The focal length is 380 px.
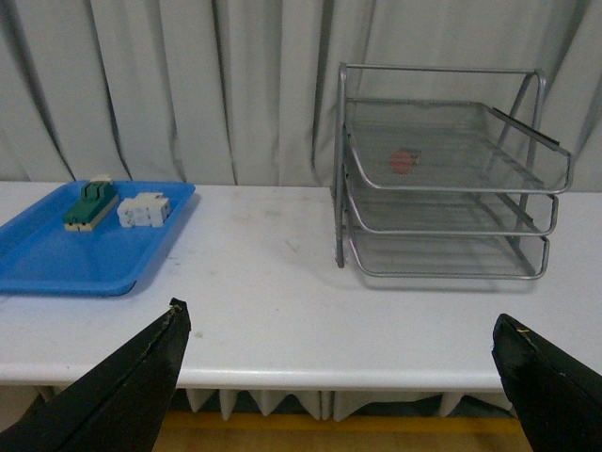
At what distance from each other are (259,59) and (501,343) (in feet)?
2.11

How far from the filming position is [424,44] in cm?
62.0

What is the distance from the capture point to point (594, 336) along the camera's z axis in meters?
0.44

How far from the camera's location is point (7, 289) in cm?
47.9

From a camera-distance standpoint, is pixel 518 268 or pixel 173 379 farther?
pixel 518 268

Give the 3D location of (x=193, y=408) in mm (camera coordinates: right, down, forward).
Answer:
(-329, 540, 1140)

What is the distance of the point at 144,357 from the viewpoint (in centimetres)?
7.7

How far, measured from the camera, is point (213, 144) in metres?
0.72

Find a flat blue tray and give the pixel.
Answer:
(57, 259)

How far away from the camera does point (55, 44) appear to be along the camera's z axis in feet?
2.05

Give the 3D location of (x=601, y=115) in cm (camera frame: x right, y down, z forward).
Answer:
(54.5, -21.0, 67.4)

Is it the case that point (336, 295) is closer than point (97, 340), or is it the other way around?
point (97, 340)

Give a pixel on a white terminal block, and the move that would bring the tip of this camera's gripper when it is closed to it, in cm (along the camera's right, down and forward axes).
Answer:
[142,209], offset (-27.0, -5.8, 51.6)

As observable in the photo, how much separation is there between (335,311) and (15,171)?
0.74 metres

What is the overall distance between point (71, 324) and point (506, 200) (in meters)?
0.66

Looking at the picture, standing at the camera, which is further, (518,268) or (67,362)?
(518,268)

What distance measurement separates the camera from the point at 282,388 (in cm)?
38.8

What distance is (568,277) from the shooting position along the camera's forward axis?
53.8cm

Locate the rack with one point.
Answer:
(442, 179)

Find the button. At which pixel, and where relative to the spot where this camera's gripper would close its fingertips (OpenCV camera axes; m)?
[402, 162], offset (0.171, -0.144, 0.565)

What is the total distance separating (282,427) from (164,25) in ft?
3.51

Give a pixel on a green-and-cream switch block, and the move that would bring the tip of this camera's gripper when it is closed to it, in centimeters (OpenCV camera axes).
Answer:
[89, 203], offset (-37.1, -6.9, 53.9)
